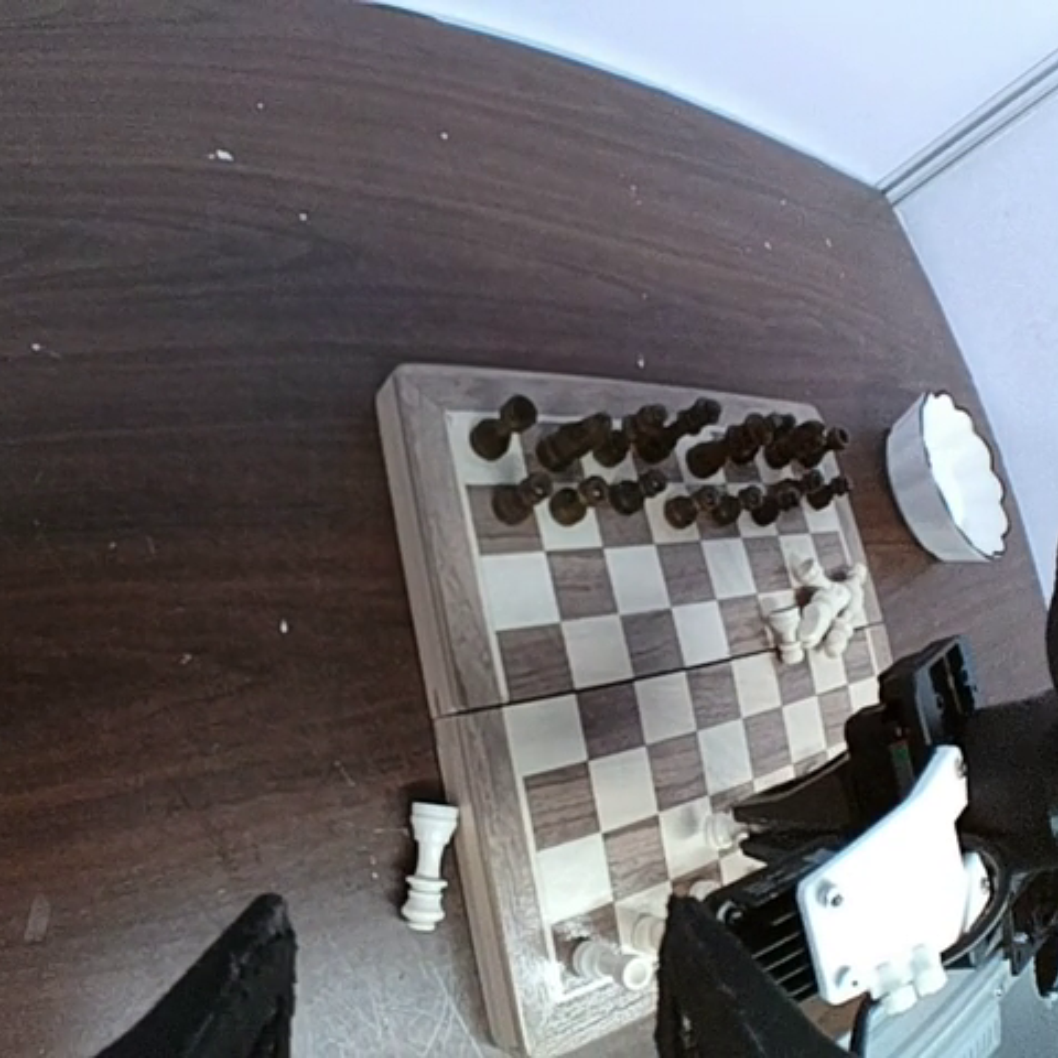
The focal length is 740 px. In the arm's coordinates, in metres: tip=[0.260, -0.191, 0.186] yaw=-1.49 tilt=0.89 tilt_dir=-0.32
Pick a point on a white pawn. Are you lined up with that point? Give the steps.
White pawn: at (435, 821)
Where the gripper would land, going straight down: (261, 862)
Offset right in the picture ≈ 0.062 m
Offset up in the picture ≈ 0.019 m
Picture right, in the arm's axes = (cos(yaw), sin(yaw)) = (cos(-1.49), sin(-1.49)) = (0.081, -0.997)
Picture up, in the arm's axes = (-sin(yaw), cos(yaw)) = (0.997, 0.081)
Move = offset right × picture right + offset up × picture up = 0.062 × (0.081, -0.997) + 0.019 × (0.997, 0.081) = (0.024, -0.060) m
Goal = tip + move = (0.260, -0.191) + (0.024, -0.060) = (0.284, -0.251) m
Distance to move = √(0.024² + (-0.060)²) = 0.065 m
Lined up (within 0.02 m)? 0.065 ≥ 0.02, so no
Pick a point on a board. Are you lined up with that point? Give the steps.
Board: at (611, 695)
Where the gripper would land, going straight down: (261, 862)
Offset right in the picture ≈ 0.133 m
Offset up in the picture ≈ 0.070 m
Picture right, in the arm's axes = (cos(yaw), sin(yaw)) = (cos(-1.49), sin(-1.49)) = (0.081, -0.997)
Picture up, in the arm's axes = (-sin(yaw), cos(yaw)) = (0.997, 0.081)
Move = offset right × picture right + offset up × picture up = 0.133 × (0.081, -0.997) + 0.070 × (0.997, 0.081) = (0.081, -0.127) m
Goal = tip + move = (0.260, -0.191) + (0.081, -0.127) = (0.341, -0.318) m
Distance to move = √(0.081² + (-0.127)²) = 0.151 m
Lined up (within 0.02 m)? 0.151 ≥ 0.02, so no
